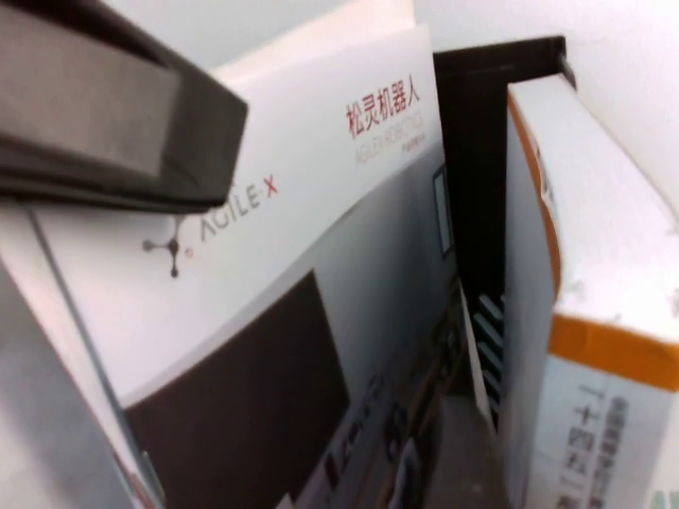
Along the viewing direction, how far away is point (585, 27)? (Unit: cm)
28.5 centimeters.

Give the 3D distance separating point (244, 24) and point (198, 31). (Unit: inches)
1.1 inches.

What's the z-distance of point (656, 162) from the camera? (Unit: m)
0.297 meters.

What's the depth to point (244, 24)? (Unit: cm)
33.9 centimeters.

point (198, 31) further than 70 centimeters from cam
No.

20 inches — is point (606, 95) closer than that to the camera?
Yes.

